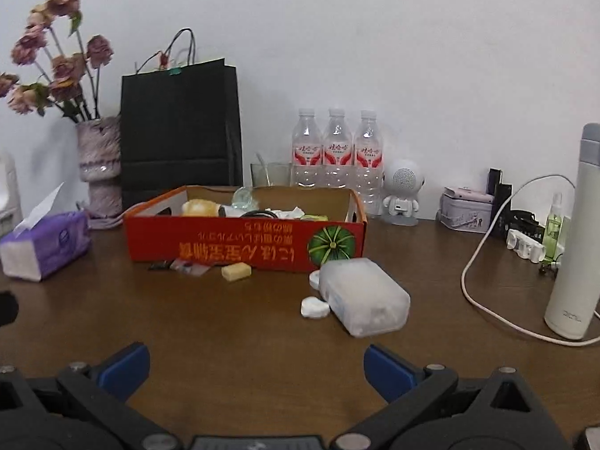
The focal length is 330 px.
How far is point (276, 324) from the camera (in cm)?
31.4
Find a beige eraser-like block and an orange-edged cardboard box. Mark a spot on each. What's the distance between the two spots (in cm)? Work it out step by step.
Beige eraser-like block: at (238, 271), depth: about 40.2 cm
Orange-edged cardboard box: at (156, 229), depth: about 43.2 cm
Gap in the image plane: about 12.6 cm
Depth gap = 43.2 - 40.2 = 3.0 cm
Total distance = sqrt(gap in the image plane^2 + depth gap^2) = sqrt(12.6^2 + 3.0^2) = 13.0 cm
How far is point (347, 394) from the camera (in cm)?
22.5
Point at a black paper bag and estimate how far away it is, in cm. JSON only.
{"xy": [181, 135], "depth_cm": 61.2}
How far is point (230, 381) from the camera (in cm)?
24.3
